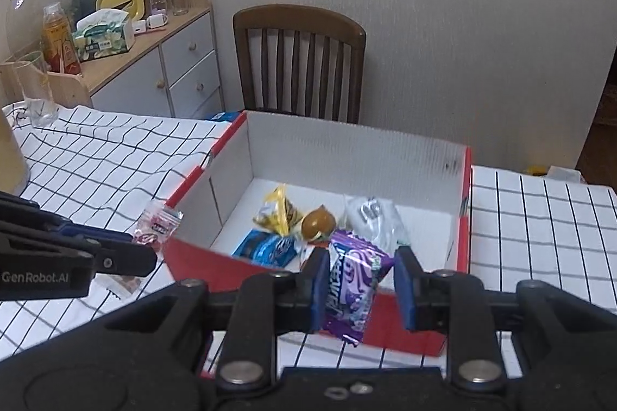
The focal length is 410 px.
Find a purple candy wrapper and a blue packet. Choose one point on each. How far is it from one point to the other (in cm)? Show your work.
Purple candy wrapper: at (358, 265), depth: about 13.5 cm
Blue packet: at (264, 248), depth: about 40.2 cm
Gap across the image: about 11.4 cm
Depth gap = 40.2 - 13.5 = 26.7 cm
Distance = sqrt(gap across the image^2 + depth gap^2) = sqrt(11.4^2 + 26.7^2) = 29.0 cm
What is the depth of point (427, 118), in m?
1.31
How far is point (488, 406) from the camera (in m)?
0.05
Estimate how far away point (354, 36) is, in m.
1.04
